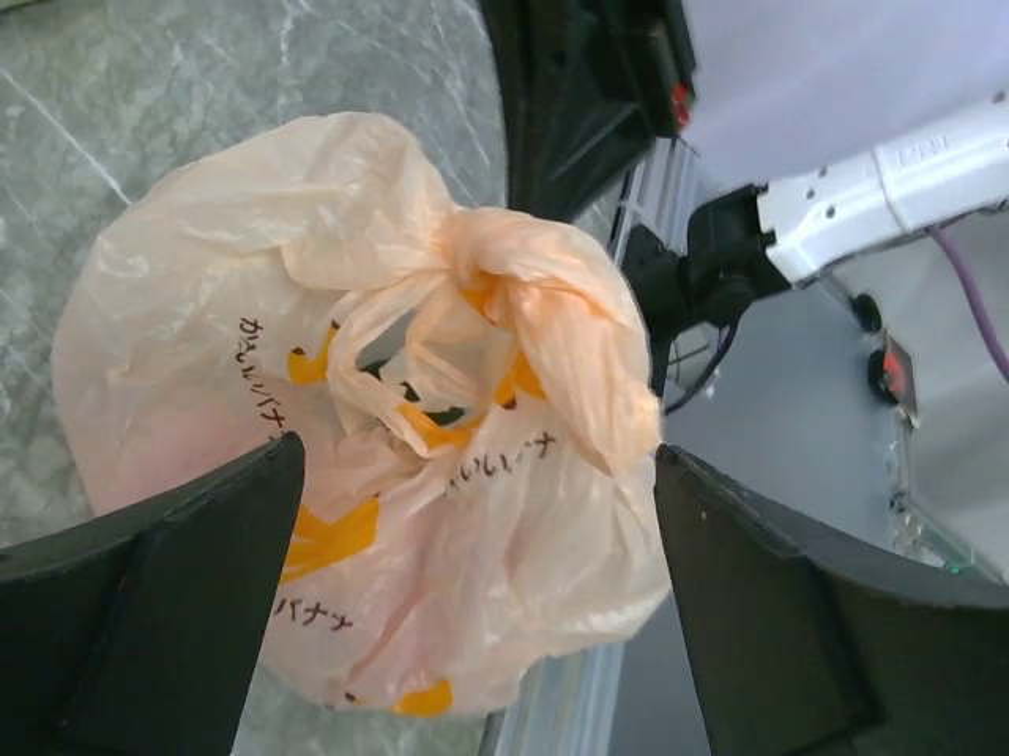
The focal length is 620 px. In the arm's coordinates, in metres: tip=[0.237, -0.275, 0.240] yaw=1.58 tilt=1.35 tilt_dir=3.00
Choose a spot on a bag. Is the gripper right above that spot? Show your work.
Bag: pixel (394, 504)
Going straight down, the gripper lands at: (321, 529)
Offset right in the image ≈ 0.023 m
Offset up in the image ≈ 0.010 m
Image right, in the arm's axes = (cos(yaw), sin(yaw)) = (cos(1.58), sin(1.58)) = (-0.009, 1.000)
Image up, in the arm's axes = (-sin(yaw), cos(yaw)) = (-1.000, -0.009)
Move = offset right × image right + offset up × image up = 0.023 × (-0.009, 1.000) + 0.010 × (-1.000, -0.009) = (-0.010, 0.023) m
Target = tip + move = (0.237, -0.275) + (-0.010, 0.023) = (0.227, -0.252) m
Distance to move = √((-0.010)² + 0.023²) = 0.025 m
Lined up (within 0.02 m)? 0.025 ≥ 0.02, so no
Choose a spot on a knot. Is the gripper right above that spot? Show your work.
Knot: pixel (530, 306)
Going straight down, the gripper lands at: (321, 529)
Offset right in the image ≈ 0.031 m
Offset up in the image ≈ 0.063 m
Image right, in the arm's axes = (cos(yaw), sin(yaw)) = (cos(1.58), sin(1.58)) = (-0.009, 1.000)
Image up, in the arm's axes = (-sin(yaw), cos(yaw)) = (-1.000, -0.009)
Move = offset right × image right + offset up × image up = 0.031 × (-0.009, 1.000) + 0.063 × (-1.000, -0.009) = (-0.063, 0.030) m
Target = tip + move = (0.237, -0.275) + (-0.063, 0.030) = (0.174, -0.245) m
Distance to move = √((-0.063)² + 0.030²) = 0.070 m
Lined up (within 0.02 m)? 0.070 ≥ 0.02, so no
